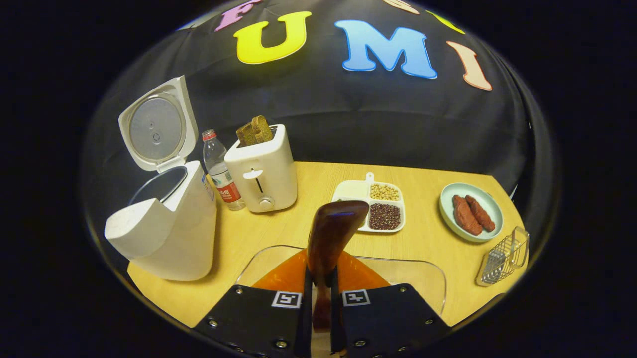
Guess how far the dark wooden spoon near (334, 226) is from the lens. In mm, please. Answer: The dark wooden spoon near (334, 226) lies at roughly 73 mm from the camera.
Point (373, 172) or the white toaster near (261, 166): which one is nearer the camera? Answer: Of point (373, 172) and the white toaster near (261, 166), the lower depth value goes to the white toaster near (261, 166).
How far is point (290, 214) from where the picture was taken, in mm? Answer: Point (290, 214) has a depth from the camera of 348 mm.
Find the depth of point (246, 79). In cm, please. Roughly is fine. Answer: Along the camera's viewing axis, point (246, 79) is 43 cm out.
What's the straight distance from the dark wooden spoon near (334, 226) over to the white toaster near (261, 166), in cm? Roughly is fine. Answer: In the real scene, the dark wooden spoon near (334, 226) and the white toaster near (261, 166) are separated by 23 cm, point to point.
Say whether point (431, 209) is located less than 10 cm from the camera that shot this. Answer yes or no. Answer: No.
